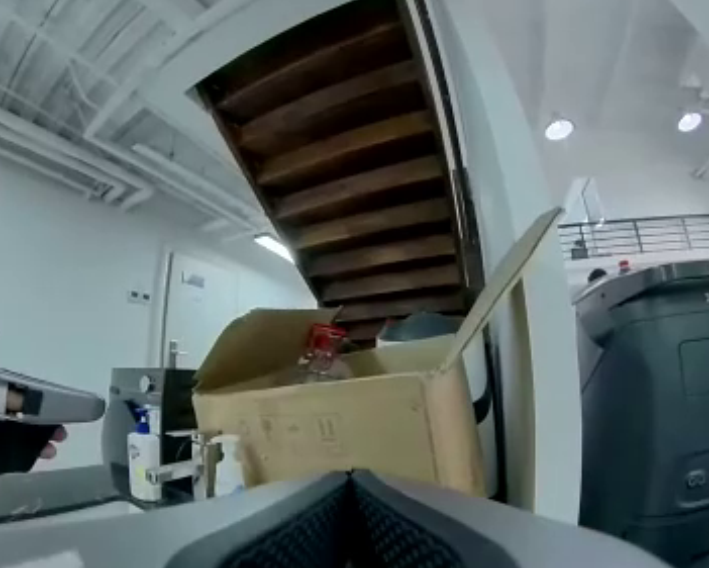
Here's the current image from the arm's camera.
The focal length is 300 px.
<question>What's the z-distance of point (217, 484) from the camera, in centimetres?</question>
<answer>43.1 centimetres.</answer>
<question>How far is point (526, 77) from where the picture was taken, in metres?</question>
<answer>3.631 metres.</answer>
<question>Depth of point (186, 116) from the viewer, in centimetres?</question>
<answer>165.2 centimetres.</answer>
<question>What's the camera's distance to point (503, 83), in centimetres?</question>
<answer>71.8 centimetres.</answer>
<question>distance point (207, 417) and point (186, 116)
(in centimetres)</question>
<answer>185.7 centimetres.</answer>
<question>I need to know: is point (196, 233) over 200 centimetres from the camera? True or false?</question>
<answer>True.</answer>
